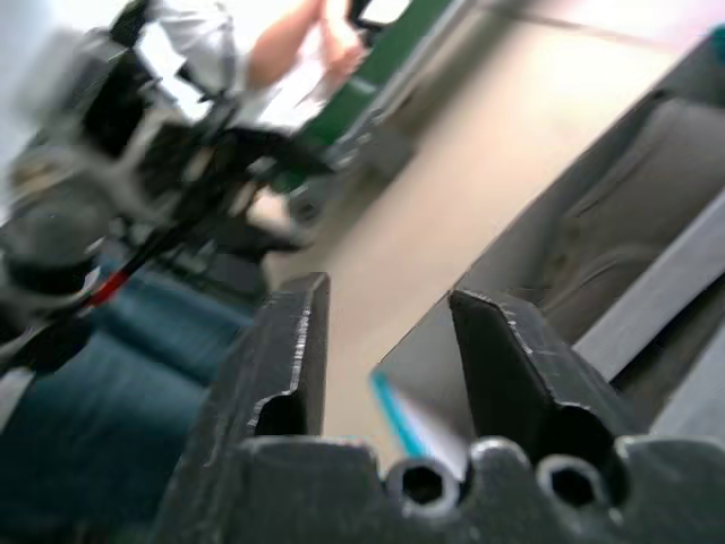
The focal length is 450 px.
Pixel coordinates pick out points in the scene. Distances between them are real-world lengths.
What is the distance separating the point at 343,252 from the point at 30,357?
0.266 meters

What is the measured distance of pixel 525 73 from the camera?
0.375 meters

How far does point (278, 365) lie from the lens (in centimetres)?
6.5

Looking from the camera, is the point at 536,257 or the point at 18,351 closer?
the point at 536,257

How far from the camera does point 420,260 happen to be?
13.74 inches

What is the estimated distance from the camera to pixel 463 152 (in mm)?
382

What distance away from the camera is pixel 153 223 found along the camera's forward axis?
0.942ft

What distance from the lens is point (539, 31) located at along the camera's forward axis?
387mm

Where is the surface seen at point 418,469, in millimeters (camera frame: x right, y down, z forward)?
(8, 25, 57)

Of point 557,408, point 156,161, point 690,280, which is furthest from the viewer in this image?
point 156,161

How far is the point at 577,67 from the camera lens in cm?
33.7

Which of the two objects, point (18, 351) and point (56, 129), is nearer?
point (56, 129)

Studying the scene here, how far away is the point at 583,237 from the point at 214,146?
21.8cm

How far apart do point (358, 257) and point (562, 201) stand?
212mm

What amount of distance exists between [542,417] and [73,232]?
0.323 metres

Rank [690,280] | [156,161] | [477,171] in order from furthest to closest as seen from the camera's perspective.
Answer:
[477,171]
[156,161]
[690,280]

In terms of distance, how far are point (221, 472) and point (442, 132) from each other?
39.8 cm

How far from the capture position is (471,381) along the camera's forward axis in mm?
95

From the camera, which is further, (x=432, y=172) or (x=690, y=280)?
(x=432, y=172)

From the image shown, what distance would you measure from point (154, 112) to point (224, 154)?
5.1 cm

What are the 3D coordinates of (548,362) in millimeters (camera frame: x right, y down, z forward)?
(29, 14, 68)

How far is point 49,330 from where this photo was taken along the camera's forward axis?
0.339 metres

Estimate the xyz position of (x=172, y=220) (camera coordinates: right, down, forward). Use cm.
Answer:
(-11.9, -3.3, 28.6)
